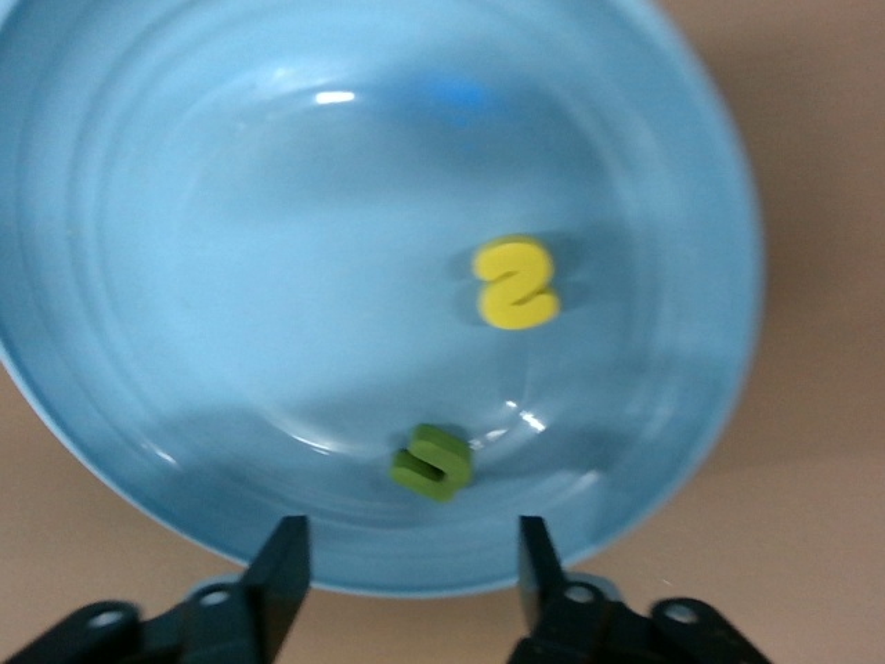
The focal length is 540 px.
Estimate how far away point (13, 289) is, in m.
0.141
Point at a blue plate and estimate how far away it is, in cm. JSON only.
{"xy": [166, 277], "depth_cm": 15.2}
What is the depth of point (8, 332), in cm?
14.5
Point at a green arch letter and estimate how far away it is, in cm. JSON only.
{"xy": [432, 464], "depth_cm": 17.4}
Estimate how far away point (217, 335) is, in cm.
16.1
